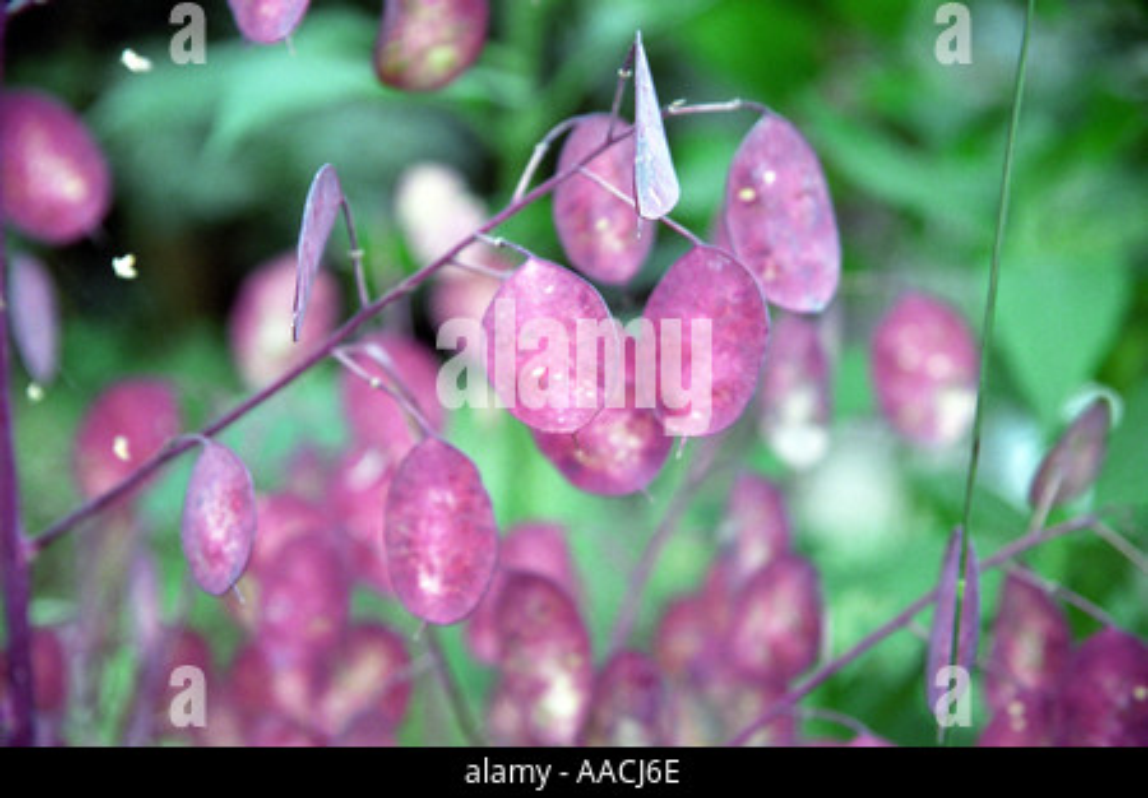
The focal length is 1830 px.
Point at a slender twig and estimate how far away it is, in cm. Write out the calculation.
Location: (304, 363)
Endpoints: (29, 551), (631, 133)
Size in pixels = √((631 − 29)² + (551 − 133)²) = 733 px
Real size ≈ 15.3 cm
Distance from the camera = focal length × real size / size in pixels = 1830 × 15.3 / 733 = 38.2 cm
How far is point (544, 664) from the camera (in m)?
0.427
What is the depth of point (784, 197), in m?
0.378
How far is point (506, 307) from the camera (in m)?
0.346
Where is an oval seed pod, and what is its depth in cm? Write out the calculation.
Location: (784, 217)
Endpoints: (761, 118), (807, 312)
Size in pixels = √((807 − 761)² + (312 − 118)²) = 199 px
Real size ≈ 4.1 cm
Distance from the camera = focal length × real size / size in pixels = 1830 × 4.1 / 199 = 37.7 cm
